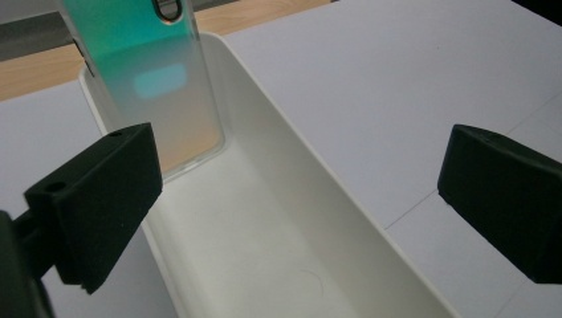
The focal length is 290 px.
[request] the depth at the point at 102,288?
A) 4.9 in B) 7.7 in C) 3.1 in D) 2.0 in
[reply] B
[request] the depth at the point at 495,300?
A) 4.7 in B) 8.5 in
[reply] B
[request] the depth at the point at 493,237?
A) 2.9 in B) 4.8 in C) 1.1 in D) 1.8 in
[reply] A
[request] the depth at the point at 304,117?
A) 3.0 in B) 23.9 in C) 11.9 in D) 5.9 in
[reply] C
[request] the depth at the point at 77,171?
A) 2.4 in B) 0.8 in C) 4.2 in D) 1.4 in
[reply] A
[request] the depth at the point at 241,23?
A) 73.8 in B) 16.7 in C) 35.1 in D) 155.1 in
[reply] B
